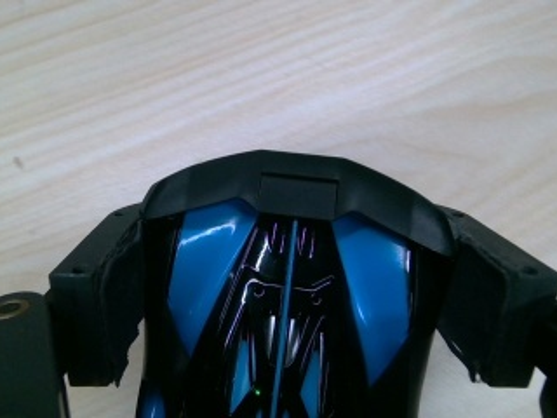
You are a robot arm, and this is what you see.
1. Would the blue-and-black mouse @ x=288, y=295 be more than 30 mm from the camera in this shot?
yes
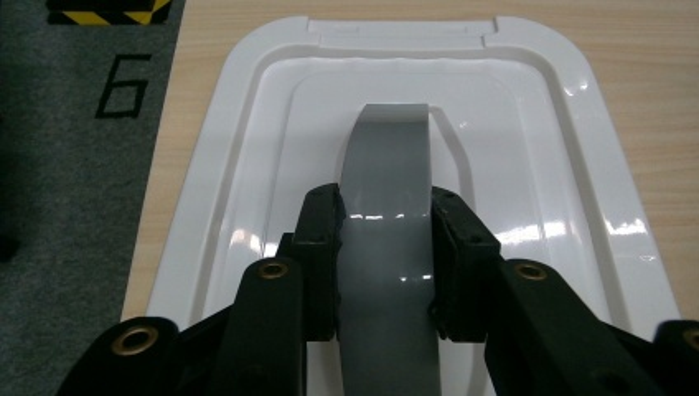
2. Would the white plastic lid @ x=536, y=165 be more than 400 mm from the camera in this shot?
no
